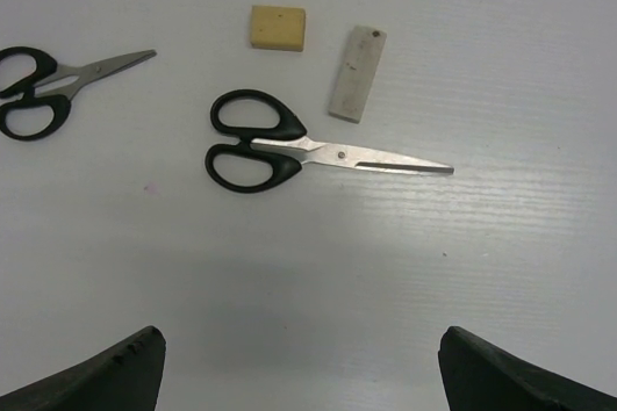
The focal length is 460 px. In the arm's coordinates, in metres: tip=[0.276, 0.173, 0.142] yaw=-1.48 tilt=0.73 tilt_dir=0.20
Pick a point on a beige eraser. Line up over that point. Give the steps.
Beige eraser: at (279, 27)
Spot straight below the gripper: (325, 274)
Offset right in the picture ≈ -0.026 m
Offset up in the picture ≈ 0.153 m
Picture right, in the arm's axes = (cos(yaw), sin(yaw)) = (cos(-1.48), sin(-1.48)) = (0.091, -0.996)
Picture up, in the arm's axes = (-sin(yaw), cos(yaw)) = (0.996, 0.091)
Move = offset right · picture right + offset up · picture up = -0.026 · (0.091, -0.996) + 0.153 · (0.996, 0.091) = (0.150, 0.040) m
Target = tip + move = (0.276, 0.173) + (0.150, 0.040) = (0.426, 0.213) m
Length of the move = √(0.150² + 0.040²) = 0.155 m
Lined up already (within 0.02 m)? 0.155 ≥ 0.02, so no
